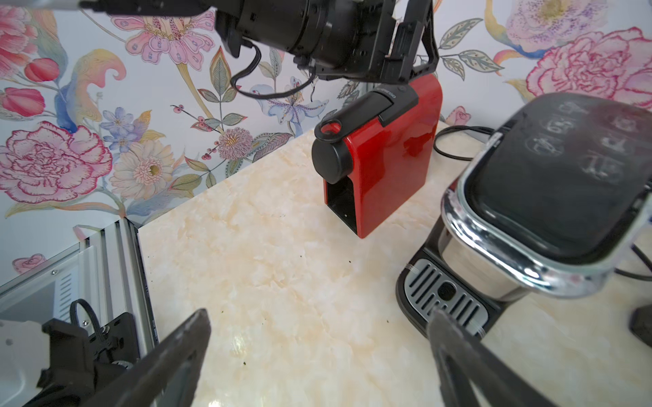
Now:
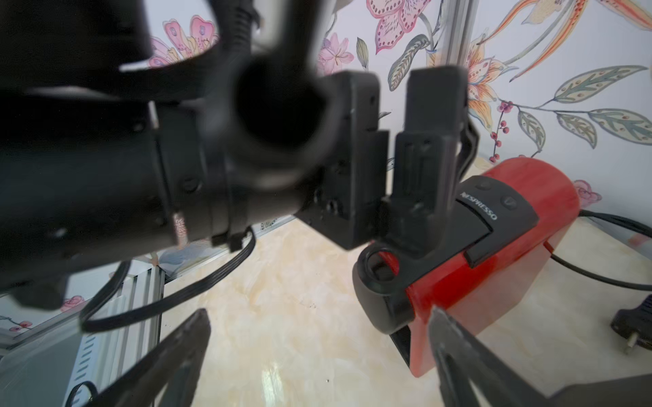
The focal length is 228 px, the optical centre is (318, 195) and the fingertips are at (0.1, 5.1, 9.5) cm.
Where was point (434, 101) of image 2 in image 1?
out of view
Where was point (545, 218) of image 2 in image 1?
[424, 105]
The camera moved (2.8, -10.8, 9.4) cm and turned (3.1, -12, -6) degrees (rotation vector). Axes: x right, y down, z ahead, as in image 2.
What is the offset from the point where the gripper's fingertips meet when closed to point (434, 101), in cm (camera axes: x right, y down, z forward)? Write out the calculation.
Match in image 1: out of view, so can't triangulate
Depth: about 8.2 cm
Right of the camera: about 4.2 cm
Down from the camera: about -3.2 cm
Offset = (right, down, depth) - fingertips = (4.2, -3.2, 8.2) - (0.1, 5.1, 9.5) = (4.1, -8.3, -1.3) cm
Between the fingers? no
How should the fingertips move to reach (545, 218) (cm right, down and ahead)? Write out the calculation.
Match in image 1: (424, 105)
Lens distortion: small, but non-square pixels can throw off triangulation
Depth: about 18.6 cm
Right of the camera = (x - centre x) * depth / focal length = (545 - 318) * 18.6 / 228 = 18.5 cm
Down from the camera = (y - centre y) * depth / focal length = (218 - 195) * 18.6 / 228 = 1.9 cm
Offset = (right, down, depth) - fingertips = (18.5, 1.9, 18.6) - (0.1, 5.1, 9.5) = (18.4, -3.2, 9.1) cm
Between the fingers? no
